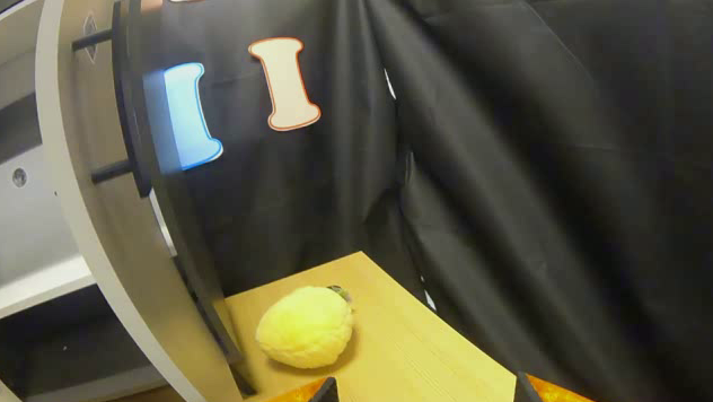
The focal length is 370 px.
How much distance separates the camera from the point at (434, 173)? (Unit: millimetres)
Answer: Roughly 974 millimetres.
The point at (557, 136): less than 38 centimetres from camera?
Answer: No.
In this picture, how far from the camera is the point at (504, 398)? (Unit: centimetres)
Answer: Roughly 47 centimetres.
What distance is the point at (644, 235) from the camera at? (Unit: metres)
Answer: Roughly 0.51 metres.
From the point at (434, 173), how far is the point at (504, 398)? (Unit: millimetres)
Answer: Roughly 682 millimetres.
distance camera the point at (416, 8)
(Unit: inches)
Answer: Roughly 34 inches.
